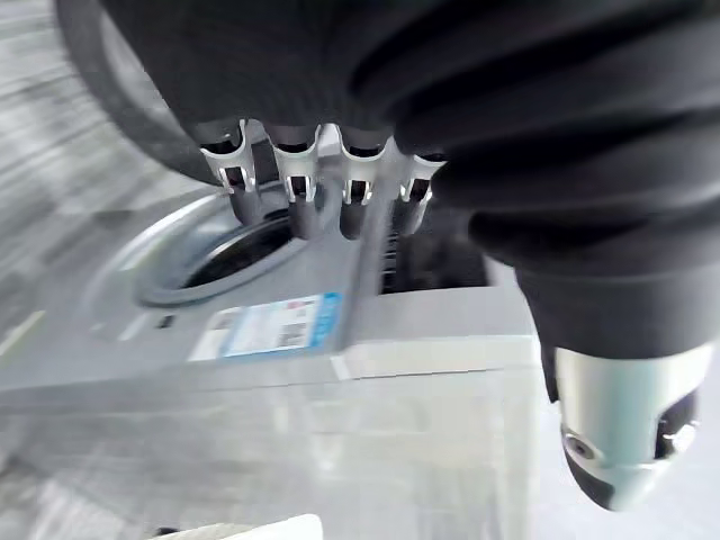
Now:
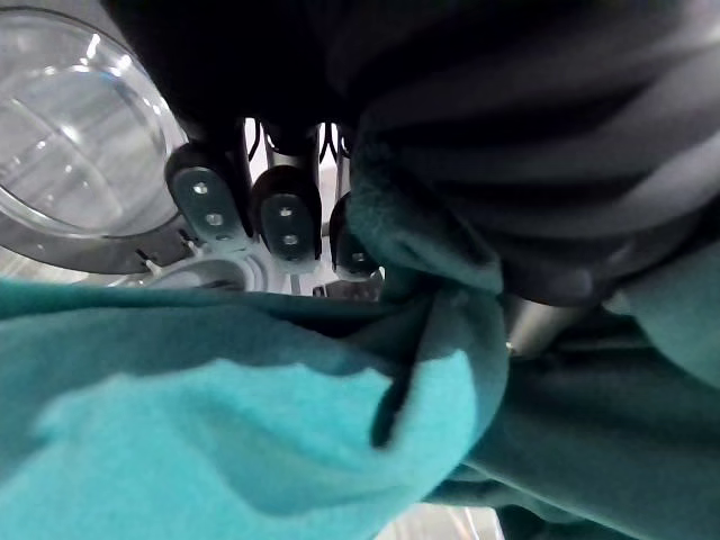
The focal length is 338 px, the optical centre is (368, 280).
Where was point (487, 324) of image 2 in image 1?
moved
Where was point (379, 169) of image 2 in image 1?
moved
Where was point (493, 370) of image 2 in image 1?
moved
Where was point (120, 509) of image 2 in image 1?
out of view
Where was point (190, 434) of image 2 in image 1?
out of view
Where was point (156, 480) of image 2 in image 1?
out of view
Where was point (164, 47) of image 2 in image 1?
on the gripper
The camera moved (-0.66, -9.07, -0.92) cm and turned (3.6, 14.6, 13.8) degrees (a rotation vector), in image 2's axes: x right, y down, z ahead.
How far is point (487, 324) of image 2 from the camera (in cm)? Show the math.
Match in image 1: it moved, so can't triangulate
Depth by eye ~ 7.7 cm
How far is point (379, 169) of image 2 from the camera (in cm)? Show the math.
Match in image 1: it moved, so can't triangulate
Depth by eye ~ 6.4 cm
